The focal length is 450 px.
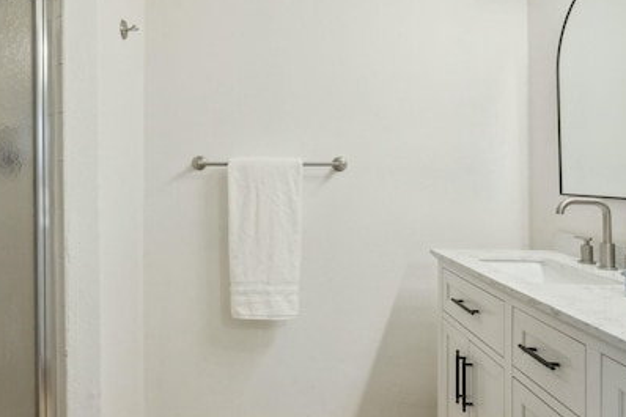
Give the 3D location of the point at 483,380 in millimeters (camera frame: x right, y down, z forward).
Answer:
(463, 473, 1409)

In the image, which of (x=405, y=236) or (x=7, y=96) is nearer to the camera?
(x=7, y=96)

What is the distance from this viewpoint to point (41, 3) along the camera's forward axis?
1168 mm

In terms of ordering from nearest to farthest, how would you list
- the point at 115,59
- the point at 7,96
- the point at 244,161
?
the point at 7,96, the point at 115,59, the point at 244,161

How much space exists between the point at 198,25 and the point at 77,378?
1342 millimetres

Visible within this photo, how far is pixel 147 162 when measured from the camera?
1750 millimetres

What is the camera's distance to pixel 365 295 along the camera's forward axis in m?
1.90

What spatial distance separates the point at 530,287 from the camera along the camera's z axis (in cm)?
117

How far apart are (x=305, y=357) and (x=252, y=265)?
45cm

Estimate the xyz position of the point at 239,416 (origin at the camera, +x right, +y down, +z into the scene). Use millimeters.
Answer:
(-314, 838, 1889)

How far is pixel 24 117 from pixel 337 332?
141 cm

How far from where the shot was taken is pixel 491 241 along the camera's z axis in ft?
6.31

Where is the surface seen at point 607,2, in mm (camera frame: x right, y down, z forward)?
(887, -640, 1467)

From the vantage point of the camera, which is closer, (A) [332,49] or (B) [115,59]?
(B) [115,59]

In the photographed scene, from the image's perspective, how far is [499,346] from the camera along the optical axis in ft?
4.28

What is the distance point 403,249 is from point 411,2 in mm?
991

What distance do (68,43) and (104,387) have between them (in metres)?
1.06

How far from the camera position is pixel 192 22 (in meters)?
1.71

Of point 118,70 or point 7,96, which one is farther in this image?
point 118,70

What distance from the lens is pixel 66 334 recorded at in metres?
1.26

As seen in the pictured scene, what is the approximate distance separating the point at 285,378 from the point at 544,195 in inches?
48.5

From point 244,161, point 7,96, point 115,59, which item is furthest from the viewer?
point 244,161

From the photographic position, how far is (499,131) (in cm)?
189
